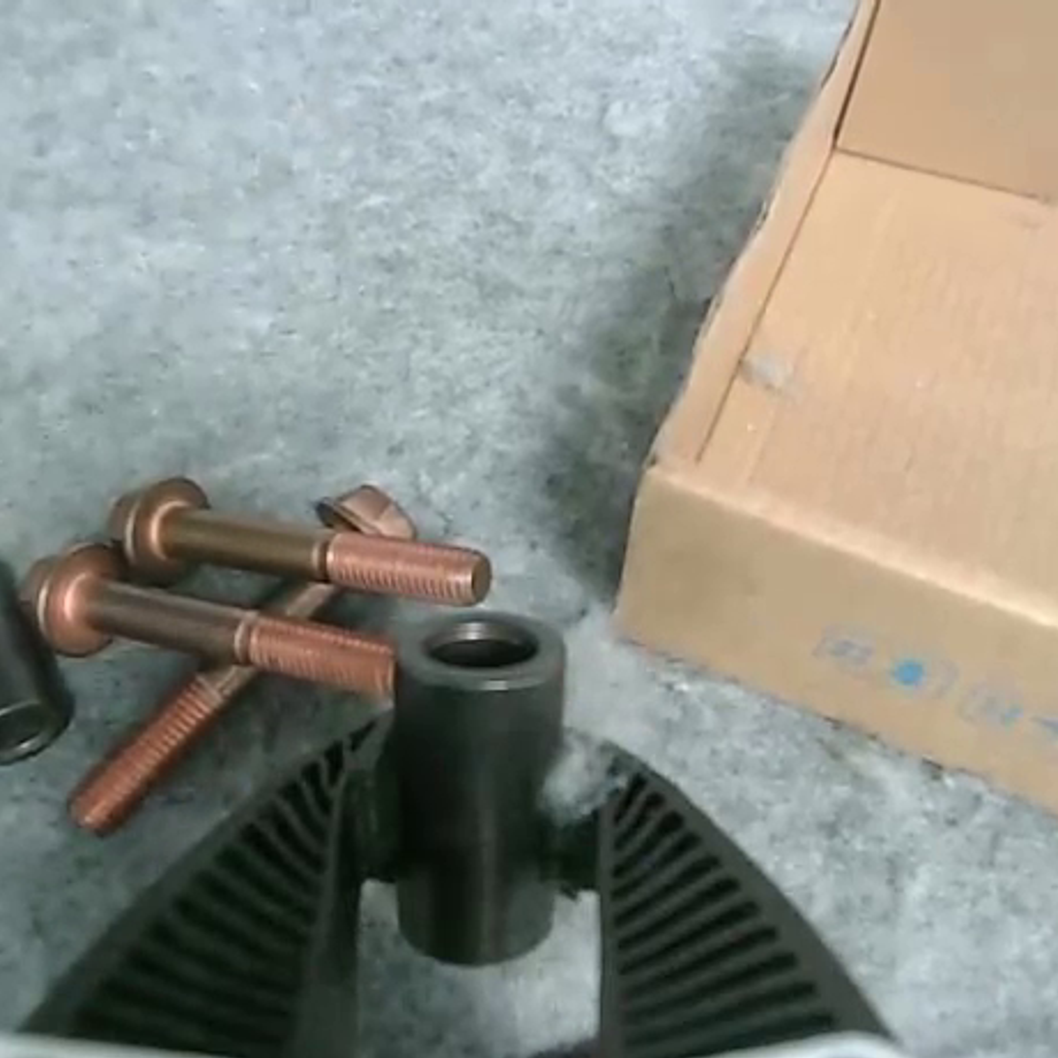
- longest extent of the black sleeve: 41 millimeters
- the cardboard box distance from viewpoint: 217 millimeters
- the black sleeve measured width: 18 millimeters
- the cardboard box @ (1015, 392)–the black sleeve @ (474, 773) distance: 160 millimeters
